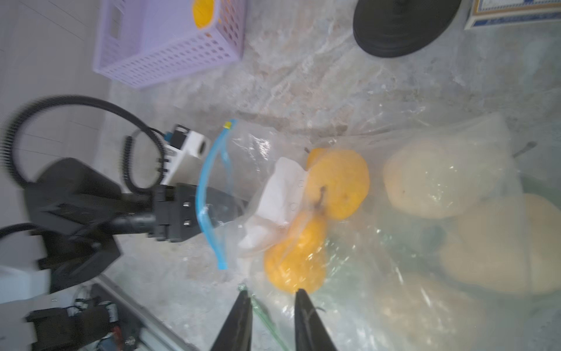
[INFO] the point at x=335, y=48 depth from viewpoint: 29.5 centimetres.
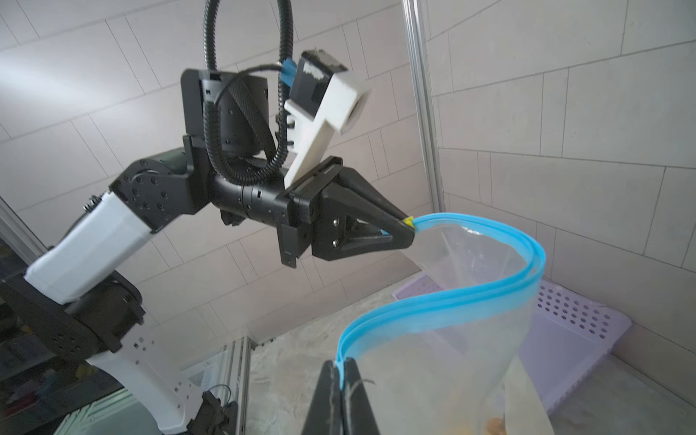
[INFO] the point at x=94, y=276 depth from viewpoint: 28.1 centimetres.
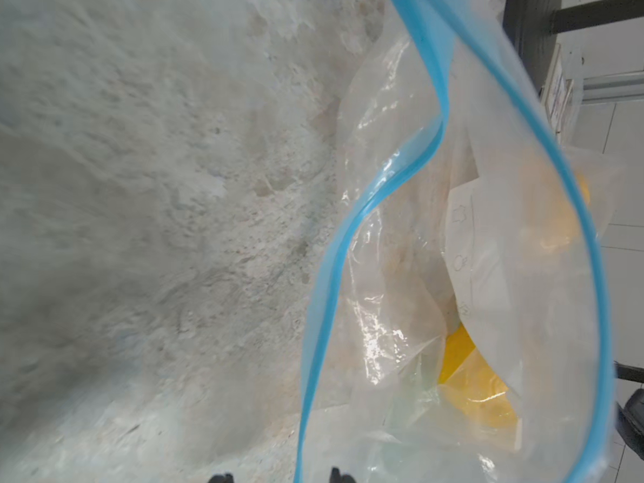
[INFO] the point at x=276, y=298 depth from viewpoint: 15.1 centimetres.
